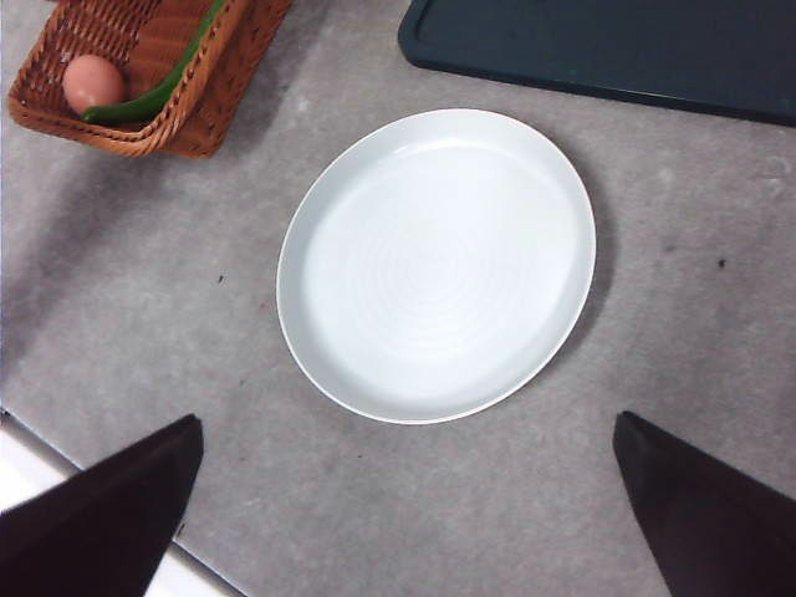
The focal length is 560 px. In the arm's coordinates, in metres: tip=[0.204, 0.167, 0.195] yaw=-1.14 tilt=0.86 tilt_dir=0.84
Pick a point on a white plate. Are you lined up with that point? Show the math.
White plate: pixel (435, 260)
Spot straight below the gripper: (557, 490)
Error right in the picture ≈ -0.056 m
Error up in the picture ≈ 0.127 m
Picture right, in the arm's axes = (cos(yaw), sin(yaw)) = (cos(-1.14), sin(-1.14)) = (0.418, -0.909)
Picture up, in the arm's axes = (-sin(yaw), cos(yaw)) = (0.909, 0.418)
Move = error right * picture right + error up * picture up = -0.056 * (0.418, -0.909) + 0.127 * (0.909, 0.418) = (0.092, 0.104) m
Target = tip + move = (0.204, 0.167) + (0.092, 0.104) = (0.296, 0.271) m
Length of the move = sqrt(0.092^2 + 0.104^2) = 0.139 m
Lined up (within 0.02 m)? 0.139 >= 0.02, so no
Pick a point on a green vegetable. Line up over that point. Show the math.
Green vegetable: pixel (156, 95)
Spot straight below the gripper: (557, 490)
Error right in the picture ≈ -0.247 m
Error up in the picture ≈ 0.270 m
Picture right, in the arm's axes = (cos(yaw), sin(yaw)) = (cos(-1.14), sin(-1.14)) = (0.418, -0.909)
Picture up, in the arm's axes = (-sin(yaw), cos(yaw)) = (0.909, 0.418)
Move = error right * picture right + error up * picture up = -0.247 * (0.418, -0.909) + 0.270 * (0.909, 0.418) = (0.142, 0.337) m
Target = tip + move = (0.204, 0.167) + (0.142, 0.337) = (0.346, 0.504) m
Length of the move = sqrt(0.142^2 + 0.337^2) = 0.366 m
Lined up to begin with (within 0.02 m)? 0.366 >= 0.02, so no
